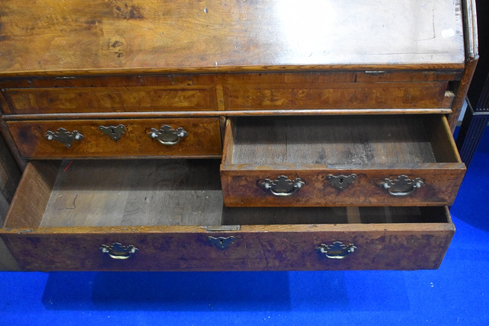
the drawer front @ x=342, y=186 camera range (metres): 1.31
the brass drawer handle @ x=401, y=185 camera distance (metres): 1.30
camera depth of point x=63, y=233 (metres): 1.34
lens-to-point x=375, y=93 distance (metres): 1.32
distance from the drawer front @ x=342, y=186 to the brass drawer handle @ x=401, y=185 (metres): 0.11
